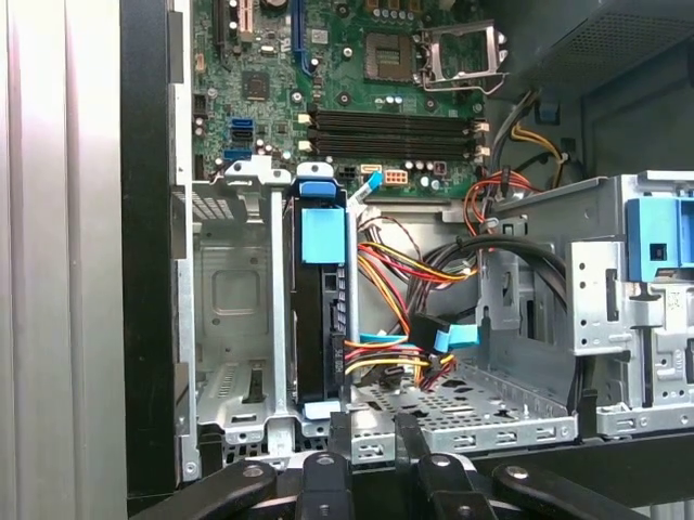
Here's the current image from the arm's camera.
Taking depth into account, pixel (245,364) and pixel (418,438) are 228 mm apart.
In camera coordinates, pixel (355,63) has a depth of 354 mm.
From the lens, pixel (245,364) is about 332 mm away.
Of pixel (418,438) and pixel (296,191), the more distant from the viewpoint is pixel (296,191).
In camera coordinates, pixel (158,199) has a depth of 176 mm.
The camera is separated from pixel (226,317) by 345 mm.
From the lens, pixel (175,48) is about 184 mm away.
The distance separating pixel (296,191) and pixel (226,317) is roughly 173 mm.
